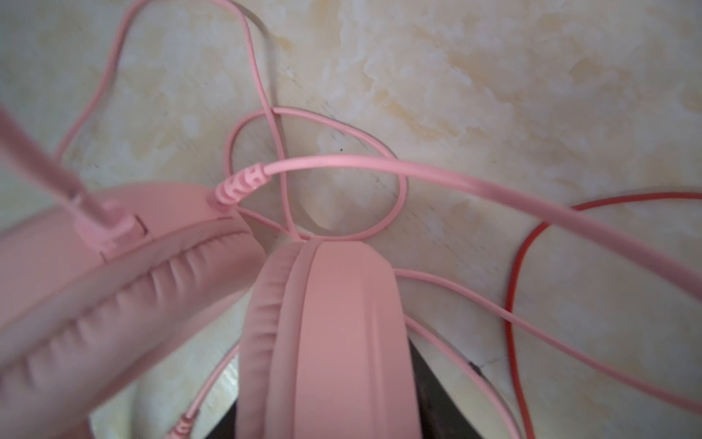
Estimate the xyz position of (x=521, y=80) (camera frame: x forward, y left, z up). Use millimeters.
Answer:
(158, -117, 77)

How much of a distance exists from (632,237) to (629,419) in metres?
0.088

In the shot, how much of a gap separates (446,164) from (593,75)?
4.21 inches

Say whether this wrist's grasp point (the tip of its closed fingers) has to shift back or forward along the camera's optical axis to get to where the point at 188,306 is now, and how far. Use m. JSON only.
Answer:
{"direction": "back", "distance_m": 0.017}

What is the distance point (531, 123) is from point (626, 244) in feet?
0.266

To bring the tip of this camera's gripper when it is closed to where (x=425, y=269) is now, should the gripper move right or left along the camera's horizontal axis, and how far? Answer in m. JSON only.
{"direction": "right", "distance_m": 0.051}

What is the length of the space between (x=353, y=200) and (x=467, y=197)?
0.227 feet

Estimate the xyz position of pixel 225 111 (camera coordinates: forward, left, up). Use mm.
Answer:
(172, 80, 63)

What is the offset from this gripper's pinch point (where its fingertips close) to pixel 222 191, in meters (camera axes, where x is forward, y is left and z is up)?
(0.000, 0.044, 0.057)

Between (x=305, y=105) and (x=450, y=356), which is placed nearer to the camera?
(x=450, y=356)

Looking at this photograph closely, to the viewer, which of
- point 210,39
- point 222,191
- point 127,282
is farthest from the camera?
point 210,39

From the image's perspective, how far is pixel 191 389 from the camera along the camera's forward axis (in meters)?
0.146

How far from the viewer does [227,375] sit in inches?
5.72

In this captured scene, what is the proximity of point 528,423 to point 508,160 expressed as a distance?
5.31 inches

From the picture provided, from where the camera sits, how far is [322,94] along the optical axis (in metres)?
0.168

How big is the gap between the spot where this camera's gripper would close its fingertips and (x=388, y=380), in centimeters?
4.4

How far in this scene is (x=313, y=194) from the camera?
0.158 m

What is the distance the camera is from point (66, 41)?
0.192m

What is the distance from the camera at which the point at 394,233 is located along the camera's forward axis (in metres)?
0.150

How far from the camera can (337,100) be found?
166 mm

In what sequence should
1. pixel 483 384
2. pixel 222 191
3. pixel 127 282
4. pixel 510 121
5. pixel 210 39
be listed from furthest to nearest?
pixel 210 39, pixel 510 121, pixel 483 384, pixel 222 191, pixel 127 282

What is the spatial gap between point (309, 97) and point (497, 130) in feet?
0.402

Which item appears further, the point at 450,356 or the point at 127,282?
the point at 450,356

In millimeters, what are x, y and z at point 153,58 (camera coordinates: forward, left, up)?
(183, 139, 104)

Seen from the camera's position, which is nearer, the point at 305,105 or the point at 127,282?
the point at 127,282

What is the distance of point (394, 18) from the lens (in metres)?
0.172

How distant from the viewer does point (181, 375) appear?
0.484 ft
